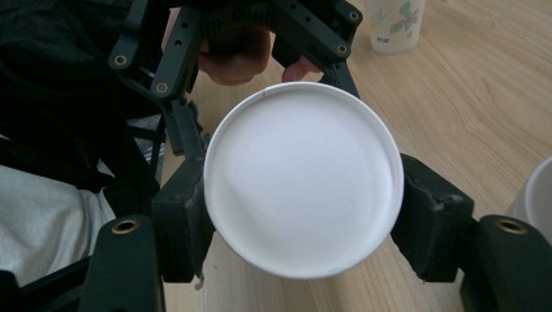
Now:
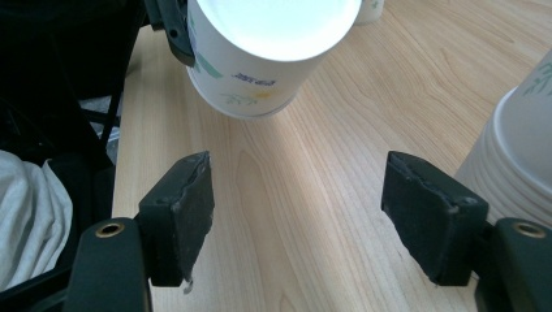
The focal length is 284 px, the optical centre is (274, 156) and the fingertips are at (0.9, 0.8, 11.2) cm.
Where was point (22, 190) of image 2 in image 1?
[79, 221]
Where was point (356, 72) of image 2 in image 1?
[388, 105]
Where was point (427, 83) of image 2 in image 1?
[466, 119]
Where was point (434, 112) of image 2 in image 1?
[473, 151]
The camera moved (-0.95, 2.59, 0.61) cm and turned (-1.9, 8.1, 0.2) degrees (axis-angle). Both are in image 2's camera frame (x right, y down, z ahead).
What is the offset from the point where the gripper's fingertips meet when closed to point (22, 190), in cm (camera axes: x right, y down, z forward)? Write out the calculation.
Same point in image 1: (79, 221)
Lens distortion: small
Without the rotation = (79, 221) rotated by (1.9, -8.1, -0.2) degrees = (15, 219)
Parallax in y = 219 − 190 = 29 px
Pixels from centre = 219 − 156 = 63 px
Depth = (focal length × move down − pixels from centre × move ahead) ÷ parallax = (284 × 2.59 − 63 × 0.61) ÷ 29 = (735.56 − 38.43) ÷ 29 = 697.13 ÷ 29 = 24.0 cm
Right of the camera ≈ -21.6 cm
Down from the camera ≈ 2.9 cm
Offset = (right, down, depth) − fingertips = (-21.6, 2.9, 24.0) − (0.9, 0.8, 11.2) = (-22.5, 2.1, 12.8) cm
Between the fingers? no
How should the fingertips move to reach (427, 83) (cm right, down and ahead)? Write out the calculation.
Same point in image 1: (466, 119)
Lens distortion: small
Without the rotation = (466, 119) rotated by (1.9, -8.1, -0.2) degrees = (413, 112)
Parallax in y = 112 − 83 = 29 px
Pixels from centre = 112 − 156 = -44 px
Depth = (focal length × move down − pixels from centre × move ahead) ÷ parallax = (284 × 2.59 − (-44) × 0.61) ÷ 29 = (735.56 − (-26.84)) ÷ 29 = 762.4 ÷ 29 = 26.3 cm
Right of the camera = (x − centre x) × depth ÷ focal length = (427 − 274) × 26.3 ÷ 284 = 14.2 cm
Down from the camera = (y − centre y) × depth ÷ focal length = (83 − 156) × 26.3 ÷ 284 = -6.8 cm
Offset = (right, down, depth) − fingertips = (14.2, -6.8, 26.3) − (0.9, 0.8, 11.2) = (13.3, -7.6, 15.1) cm
Between the fingers? no
